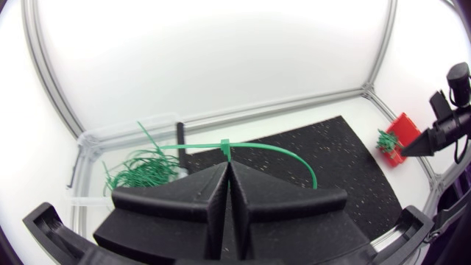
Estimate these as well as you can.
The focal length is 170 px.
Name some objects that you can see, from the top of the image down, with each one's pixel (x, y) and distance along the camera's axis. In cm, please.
clear plastic bin: [112, 146], 45.9 cm
black speckled mat: [338, 157], 43.1 cm

